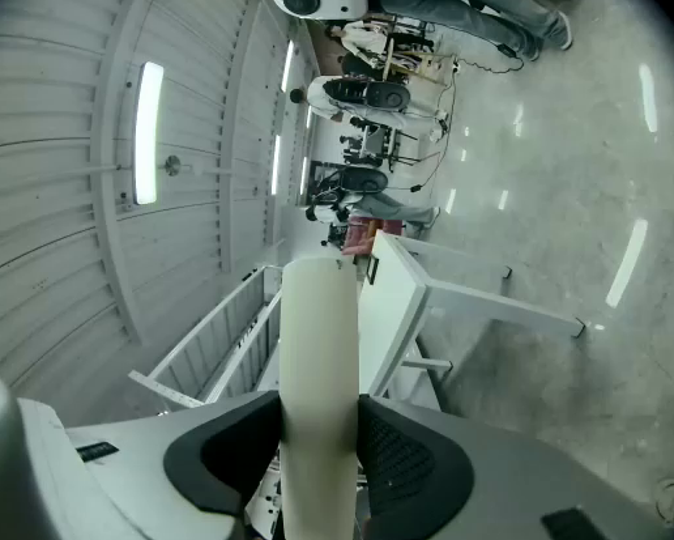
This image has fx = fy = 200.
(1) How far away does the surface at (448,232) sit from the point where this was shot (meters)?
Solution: Approx. 1.592 meters.
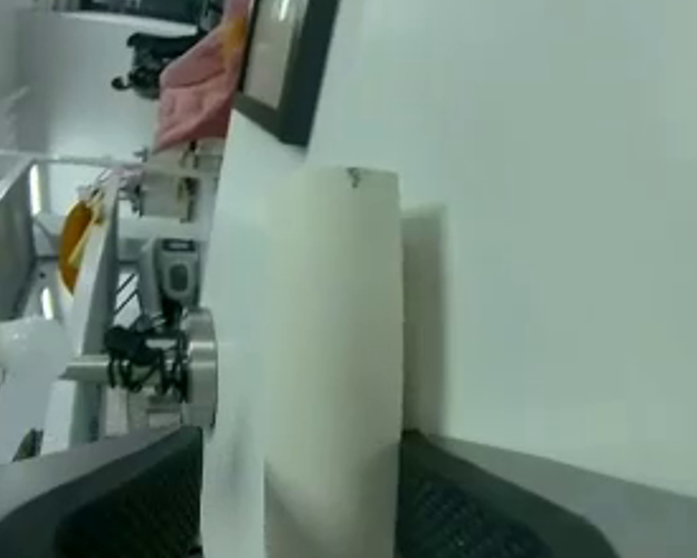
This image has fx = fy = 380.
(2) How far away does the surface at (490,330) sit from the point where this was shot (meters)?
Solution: Approx. 0.088 meters.
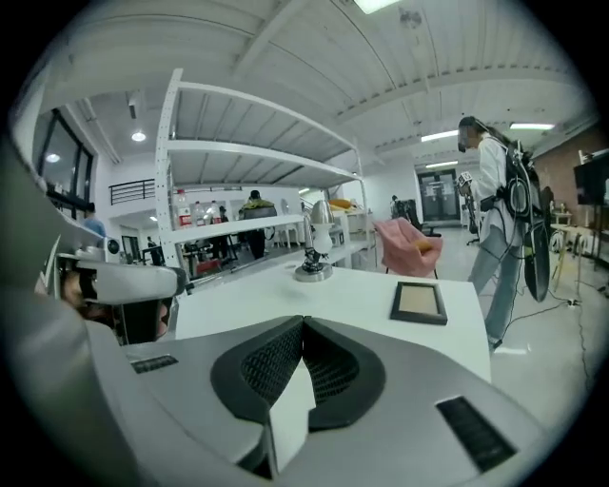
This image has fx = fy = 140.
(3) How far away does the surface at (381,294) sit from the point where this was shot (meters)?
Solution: Approx. 0.333 meters.
